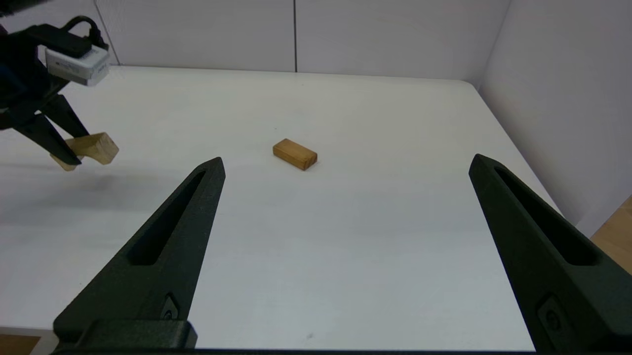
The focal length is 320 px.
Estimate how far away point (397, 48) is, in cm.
61.0
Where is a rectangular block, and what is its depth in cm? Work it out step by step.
Pixel: (288, 149)
Edge pixels: (275, 144), (313, 163)
Apparent size = √((313 − 275)² + (163 − 144)²) = 42 px
Actual size ≈ 6.0 cm
Depth = focal length × actual size ÷ apparent size = 320 × 6.0 ÷ 42 = 45.7 cm
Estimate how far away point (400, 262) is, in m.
0.330
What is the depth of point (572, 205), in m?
0.405
